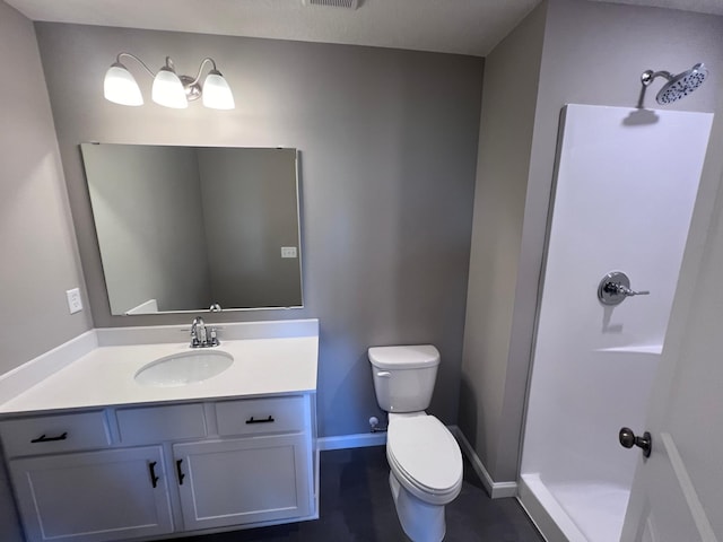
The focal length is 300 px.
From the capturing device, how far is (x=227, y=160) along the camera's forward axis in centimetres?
154

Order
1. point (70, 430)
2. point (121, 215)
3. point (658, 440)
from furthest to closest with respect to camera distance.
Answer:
1. point (121, 215)
2. point (70, 430)
3. point (658, 440)

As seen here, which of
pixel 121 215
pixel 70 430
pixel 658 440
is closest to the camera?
pixel 658 440

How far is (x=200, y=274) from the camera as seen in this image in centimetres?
164

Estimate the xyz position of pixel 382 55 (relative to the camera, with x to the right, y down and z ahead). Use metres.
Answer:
(0.11, -1.10, 1.54)

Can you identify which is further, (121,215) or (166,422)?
(121,215)

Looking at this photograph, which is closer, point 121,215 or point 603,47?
point 603,47

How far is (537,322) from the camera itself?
4.67 feet

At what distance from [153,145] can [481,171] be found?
1.69m

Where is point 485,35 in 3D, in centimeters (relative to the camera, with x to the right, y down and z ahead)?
(58, -110, 142)

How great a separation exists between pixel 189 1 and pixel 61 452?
1.86 meters

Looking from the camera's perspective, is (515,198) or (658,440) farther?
(515,198)

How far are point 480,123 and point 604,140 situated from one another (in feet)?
1.96

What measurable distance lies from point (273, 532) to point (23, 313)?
4.78ft

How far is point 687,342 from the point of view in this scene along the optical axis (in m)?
0.65

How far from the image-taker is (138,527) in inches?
52.0

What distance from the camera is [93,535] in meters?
1.30

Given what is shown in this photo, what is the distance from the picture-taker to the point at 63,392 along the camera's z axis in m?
1.23

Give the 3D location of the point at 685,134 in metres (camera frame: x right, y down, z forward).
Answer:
(1.37, -0.57, 1.28)

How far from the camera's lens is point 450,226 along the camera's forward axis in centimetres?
176

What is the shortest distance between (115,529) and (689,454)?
2006 mm

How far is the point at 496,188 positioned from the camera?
5.01 feet

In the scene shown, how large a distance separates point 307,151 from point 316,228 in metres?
0.40
